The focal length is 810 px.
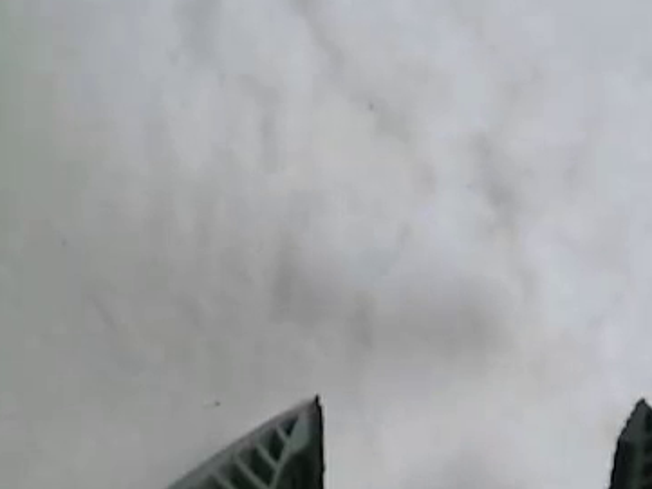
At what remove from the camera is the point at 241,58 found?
159 millimetres

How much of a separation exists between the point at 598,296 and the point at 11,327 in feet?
0.38

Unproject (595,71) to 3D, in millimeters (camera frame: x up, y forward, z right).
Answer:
(31, 146, 49)

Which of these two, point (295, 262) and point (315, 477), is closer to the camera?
point (315, 477)

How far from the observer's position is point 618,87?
0.477 feet

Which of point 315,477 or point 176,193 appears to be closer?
point 315,477

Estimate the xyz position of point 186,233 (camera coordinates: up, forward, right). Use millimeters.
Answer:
(2, 161, -27)

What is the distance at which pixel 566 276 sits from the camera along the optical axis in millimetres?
147

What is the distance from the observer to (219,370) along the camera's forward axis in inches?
6.30

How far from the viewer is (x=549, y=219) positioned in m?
0.15

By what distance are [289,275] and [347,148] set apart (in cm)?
2.7

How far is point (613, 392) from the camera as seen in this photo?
0.479 ft

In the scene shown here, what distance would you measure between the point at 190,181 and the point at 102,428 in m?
0.05

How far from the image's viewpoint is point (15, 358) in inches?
6.62

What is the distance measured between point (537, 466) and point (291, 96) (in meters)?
0.08

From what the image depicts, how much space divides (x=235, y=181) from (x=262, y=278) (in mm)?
20

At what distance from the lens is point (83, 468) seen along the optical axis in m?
0.17

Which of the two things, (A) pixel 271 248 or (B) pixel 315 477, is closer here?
(B) pixel 315 477

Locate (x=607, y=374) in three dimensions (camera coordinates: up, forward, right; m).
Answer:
(-0.024, 0.146, 0.052)

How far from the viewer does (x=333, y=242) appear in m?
0.16

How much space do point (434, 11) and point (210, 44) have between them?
43 millimetres
